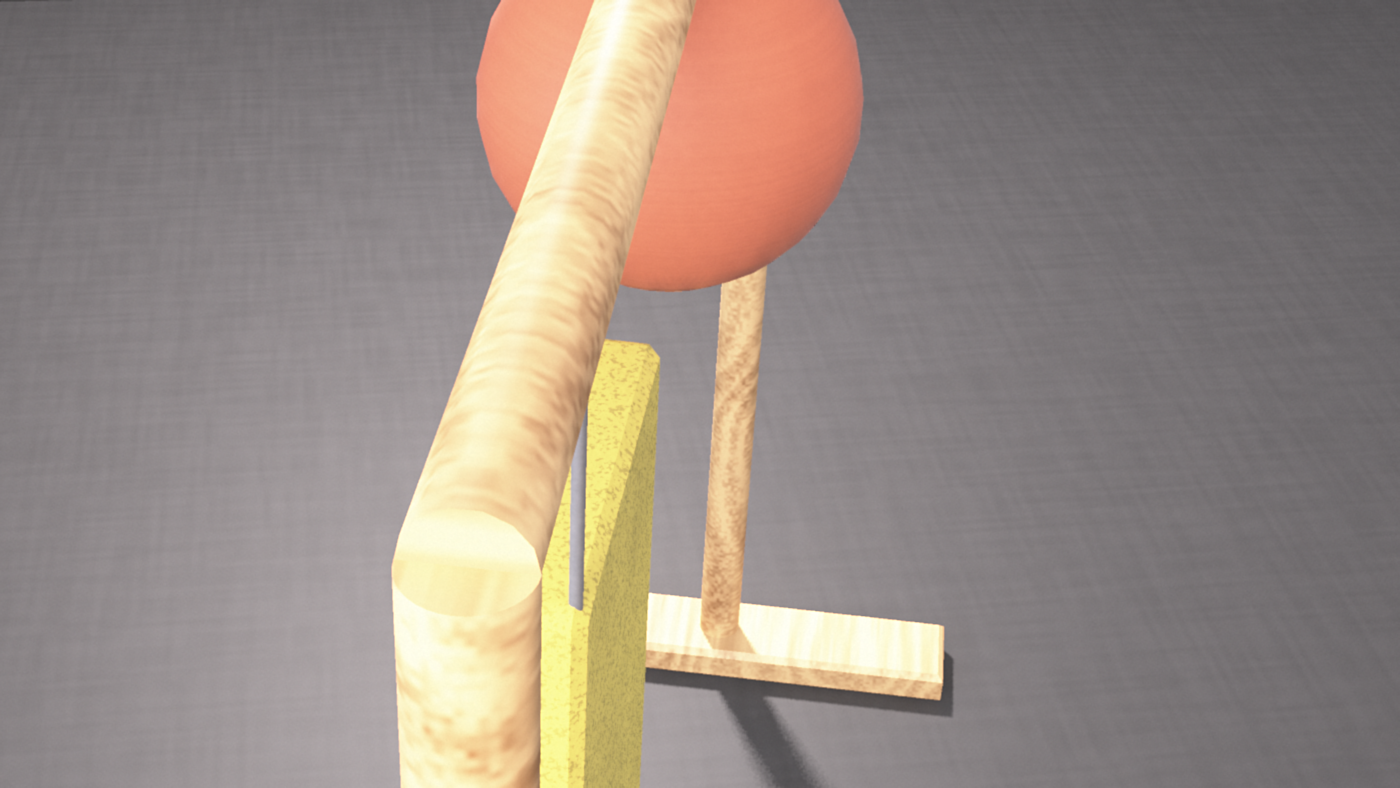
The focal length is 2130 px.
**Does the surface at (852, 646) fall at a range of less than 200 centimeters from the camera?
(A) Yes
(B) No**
(A) Yes

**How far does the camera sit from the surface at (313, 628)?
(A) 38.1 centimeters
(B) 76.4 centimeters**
(B) 76.4 centimeters

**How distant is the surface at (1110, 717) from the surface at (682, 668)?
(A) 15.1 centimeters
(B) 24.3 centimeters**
(A) 15.1 centimeters

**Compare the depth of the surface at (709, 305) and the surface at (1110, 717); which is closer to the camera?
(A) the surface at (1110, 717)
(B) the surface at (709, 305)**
(A) the surface at (1110, 717)

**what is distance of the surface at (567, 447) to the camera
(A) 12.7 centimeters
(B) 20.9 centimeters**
(B) 20.9 centimeters

